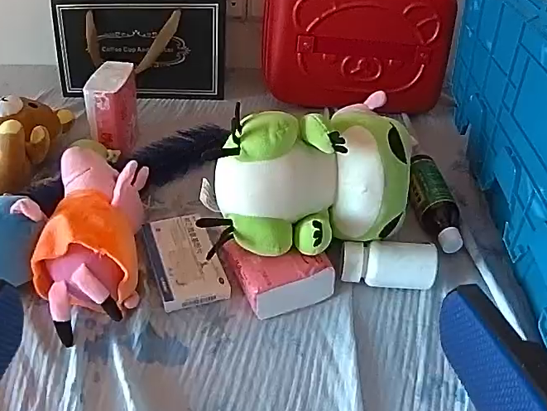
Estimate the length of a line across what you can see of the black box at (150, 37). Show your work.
Actual size ≈ 27.4 cm
Endpoints: (53, 35), (224, 39)
Size in pixels = √((224 - 53)² + (39 - 35)²) = 171 px
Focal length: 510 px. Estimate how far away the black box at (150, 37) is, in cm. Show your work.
Distance = focal length · actual size / size in pixels = 510 · 27.4 / 171 = 81.7 cm
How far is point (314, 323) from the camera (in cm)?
47.5
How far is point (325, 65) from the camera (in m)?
0.752
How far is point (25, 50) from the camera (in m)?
0.929
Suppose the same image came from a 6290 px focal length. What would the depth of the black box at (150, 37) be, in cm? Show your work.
Distance = focal length · actual size / size in pixels = 6290 · 27.4 / 171 = 1007.9 cm
